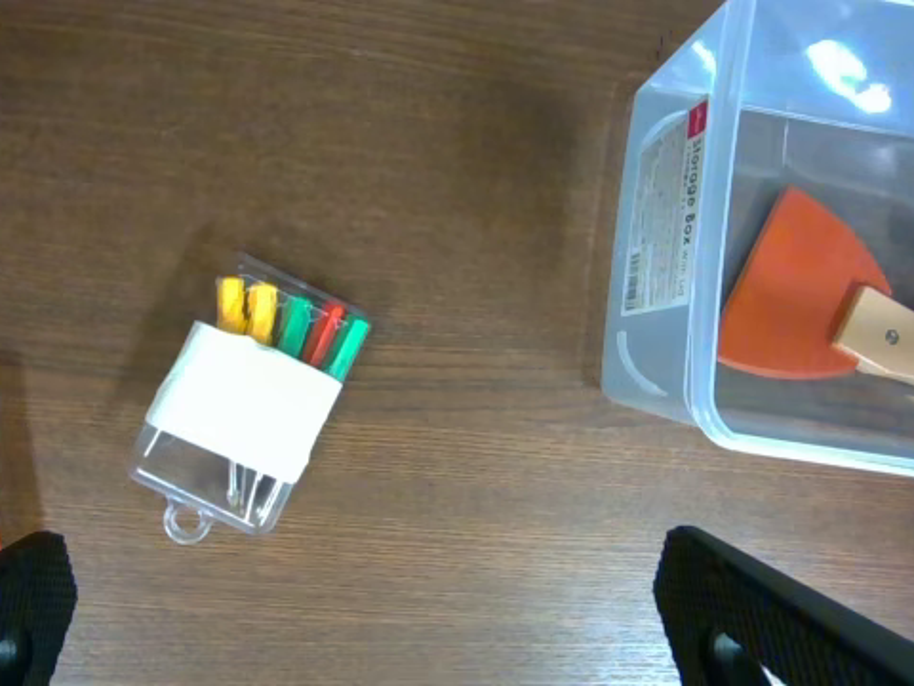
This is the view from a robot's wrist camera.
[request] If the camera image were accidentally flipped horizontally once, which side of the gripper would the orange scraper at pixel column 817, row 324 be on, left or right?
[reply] left
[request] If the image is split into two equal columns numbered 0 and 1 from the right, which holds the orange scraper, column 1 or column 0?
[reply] column 0
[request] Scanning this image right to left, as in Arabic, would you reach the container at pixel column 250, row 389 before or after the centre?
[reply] after
